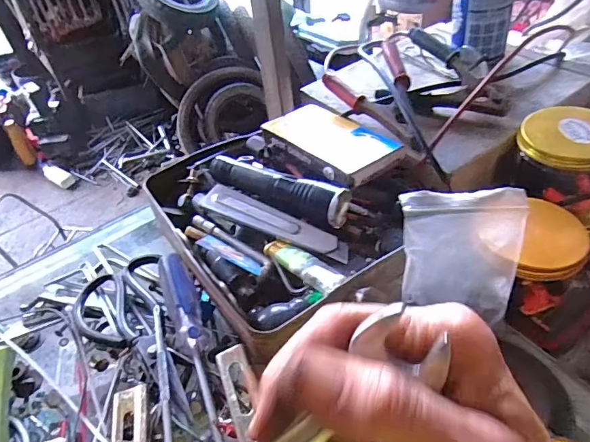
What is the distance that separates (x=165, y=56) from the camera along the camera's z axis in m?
2.251

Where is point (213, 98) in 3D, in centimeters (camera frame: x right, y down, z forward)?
(-40.3, -60.2, 217.1)

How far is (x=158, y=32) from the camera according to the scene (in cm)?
222.7

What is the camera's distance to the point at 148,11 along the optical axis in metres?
2.275

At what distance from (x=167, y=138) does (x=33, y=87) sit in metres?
0.777

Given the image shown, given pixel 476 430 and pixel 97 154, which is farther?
pixel 97 154

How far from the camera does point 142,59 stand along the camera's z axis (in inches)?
87.99

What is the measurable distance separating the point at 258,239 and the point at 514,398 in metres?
0.296

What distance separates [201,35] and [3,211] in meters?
1.359

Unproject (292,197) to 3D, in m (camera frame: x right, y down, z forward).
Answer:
(-0.002, -0.021, 0.397)

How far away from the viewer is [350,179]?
1.282ft

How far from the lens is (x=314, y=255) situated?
0.369 metres

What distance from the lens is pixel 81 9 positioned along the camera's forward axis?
7.713 ft

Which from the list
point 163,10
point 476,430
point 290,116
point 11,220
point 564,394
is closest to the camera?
point 476,430

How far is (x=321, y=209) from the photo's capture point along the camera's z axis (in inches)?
15.03

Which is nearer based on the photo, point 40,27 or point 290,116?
point 290,116

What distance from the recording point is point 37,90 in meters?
2.404

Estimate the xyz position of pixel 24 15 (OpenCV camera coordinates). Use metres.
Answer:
(-1.408, -1.070, 2.285)

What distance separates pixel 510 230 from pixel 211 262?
0.249m

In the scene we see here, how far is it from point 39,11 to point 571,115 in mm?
2675

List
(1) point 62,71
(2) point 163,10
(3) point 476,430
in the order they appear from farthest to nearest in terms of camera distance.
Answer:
(1) point 62,71
(2) point 163,10
(3) point 476,430

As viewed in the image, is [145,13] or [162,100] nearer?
[145,13]

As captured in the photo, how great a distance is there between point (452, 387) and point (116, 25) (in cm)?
272.6
